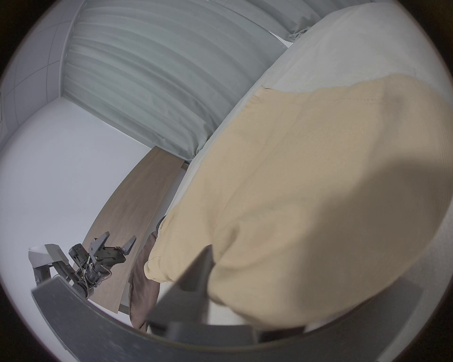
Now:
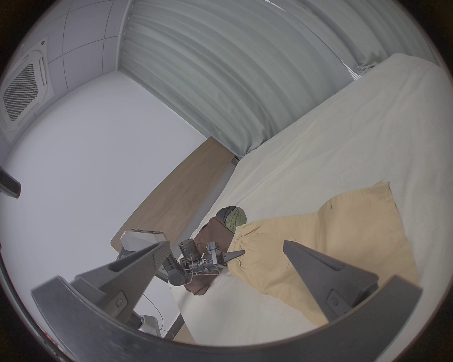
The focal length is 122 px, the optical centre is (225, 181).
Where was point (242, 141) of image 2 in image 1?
[187, 142]
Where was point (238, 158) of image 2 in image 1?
[187, 162]
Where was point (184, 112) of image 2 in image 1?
[123, 126]
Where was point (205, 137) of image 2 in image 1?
[149, 148]
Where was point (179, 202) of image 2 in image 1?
[127, 224]
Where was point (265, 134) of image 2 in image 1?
[208, 129]
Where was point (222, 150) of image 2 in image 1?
[169, 158]
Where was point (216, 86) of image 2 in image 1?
[149, 90]
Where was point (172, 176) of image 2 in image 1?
[115, 196]
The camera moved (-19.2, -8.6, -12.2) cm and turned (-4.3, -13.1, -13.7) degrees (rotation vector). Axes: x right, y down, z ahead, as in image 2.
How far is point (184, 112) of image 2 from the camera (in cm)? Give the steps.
In image 1: (123, 126)
Lens distortion: too large to triangulate
Depth ~ 132.3 cm
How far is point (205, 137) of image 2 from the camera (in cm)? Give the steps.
In image 1: (149, 148)
Lens distortion: too large to triangulate
Depth ~ 148.3 cm
